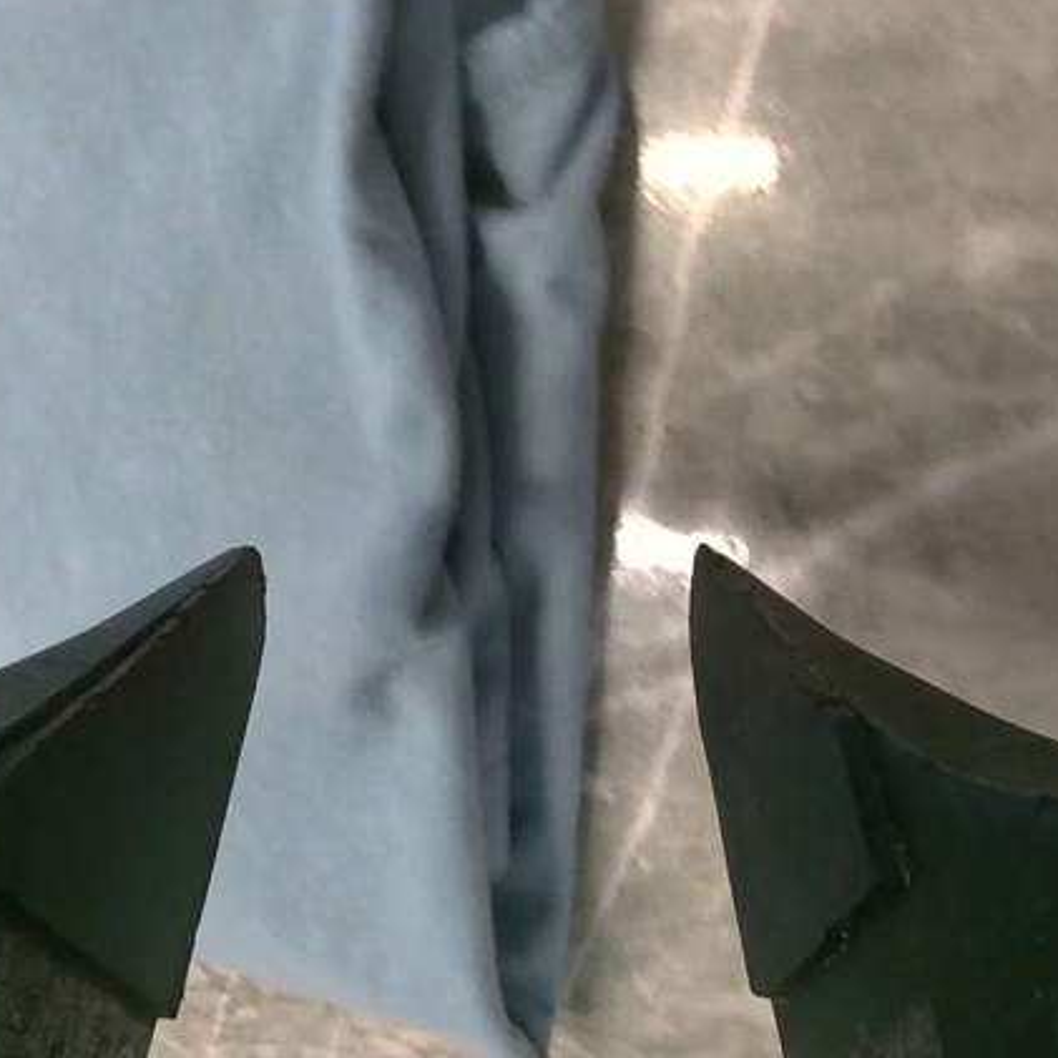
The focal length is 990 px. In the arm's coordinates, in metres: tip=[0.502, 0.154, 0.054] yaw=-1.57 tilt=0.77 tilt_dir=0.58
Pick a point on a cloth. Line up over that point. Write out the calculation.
Cloth: at (144, 217)
Spot straight below the gripper: (559, 516)
Offset right in the picture ≈ -0.073 m
Offset up in the picture ≈ 0.051 m
Picture right, in the arm's axes = (cos(yaw), sin(yaw)) = (cos(-1.57), sin(-1.57)) = (0.001, -1.000)
Picture up, in the arm's axes = (-sin(yaw), cos(yaw)) = (1.000, 0.001)
Move = offset right × picture right + offset up × picture up = -0.073 × (0.001, -1.000) + 0.051 × (1.000, 0.001) = (0.051, 0.073) m
Goal = tip + move = (0.502, 0.154) + (0.051, 0.073) = (0.553, 0.227) m
Distance to move = √(0.051² + 0.073²) = 0.089 m
Lined up before moving (within 0.02 m)? 0.089 ≥ 0.02, so no
